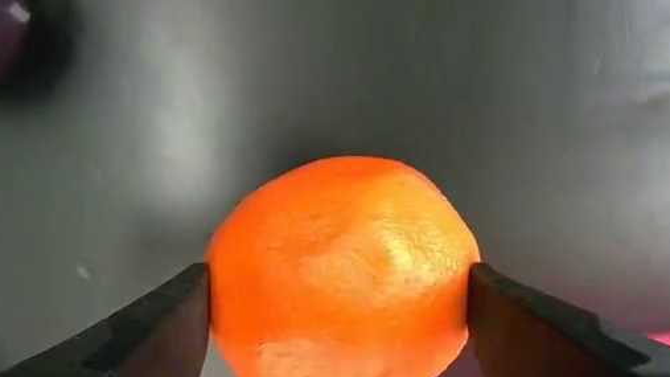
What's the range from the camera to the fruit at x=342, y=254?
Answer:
3.7 inches.
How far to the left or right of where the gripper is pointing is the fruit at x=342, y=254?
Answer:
Left by 0.1 inches.
